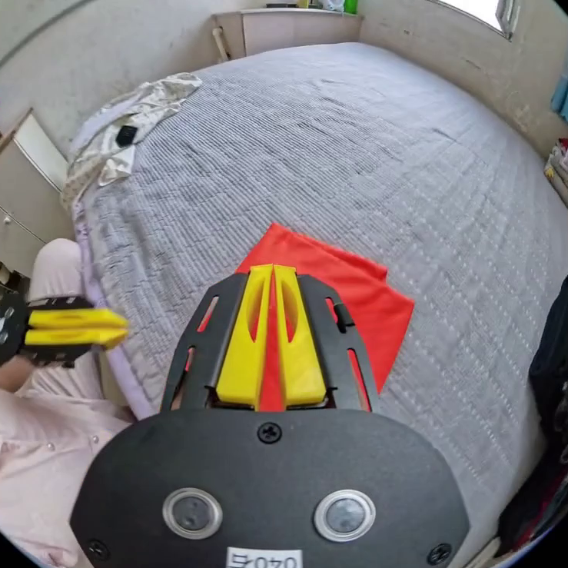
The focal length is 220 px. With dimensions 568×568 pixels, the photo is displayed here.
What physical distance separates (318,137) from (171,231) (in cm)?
38.8

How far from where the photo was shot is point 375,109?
0.505m

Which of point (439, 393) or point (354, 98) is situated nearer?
point (439, 393)

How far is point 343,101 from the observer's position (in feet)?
1.675

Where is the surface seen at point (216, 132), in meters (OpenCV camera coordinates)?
(-0.162, -0.369, 0.430)

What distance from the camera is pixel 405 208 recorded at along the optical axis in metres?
0.362

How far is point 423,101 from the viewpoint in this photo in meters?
0.579

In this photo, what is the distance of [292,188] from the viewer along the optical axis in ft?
1.206

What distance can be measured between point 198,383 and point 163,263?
0.303m

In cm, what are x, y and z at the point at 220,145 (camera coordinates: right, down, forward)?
(-14.2, -31.1, 41.1)

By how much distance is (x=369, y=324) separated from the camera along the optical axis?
27.2 cm

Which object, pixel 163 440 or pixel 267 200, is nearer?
pixel 163 440

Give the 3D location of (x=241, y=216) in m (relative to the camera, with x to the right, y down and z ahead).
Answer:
(-0.070, -0.112, 0.341)

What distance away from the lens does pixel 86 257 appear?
32.4 centimetres

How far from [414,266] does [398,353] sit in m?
0.143

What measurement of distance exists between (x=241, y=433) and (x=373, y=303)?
0.266 m

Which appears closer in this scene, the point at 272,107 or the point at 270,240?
the point at 270,240

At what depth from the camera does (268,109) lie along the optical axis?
47.7 centimetres

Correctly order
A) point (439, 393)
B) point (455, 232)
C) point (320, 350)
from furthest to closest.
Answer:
point (455, 232) > point (439, 393) > point (320, 350)

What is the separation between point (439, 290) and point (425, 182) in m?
0.256

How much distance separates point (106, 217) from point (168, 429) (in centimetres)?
48.3

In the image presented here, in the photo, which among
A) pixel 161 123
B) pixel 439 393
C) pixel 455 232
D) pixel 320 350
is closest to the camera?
pixel 320 350

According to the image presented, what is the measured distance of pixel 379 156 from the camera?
1.361 feet
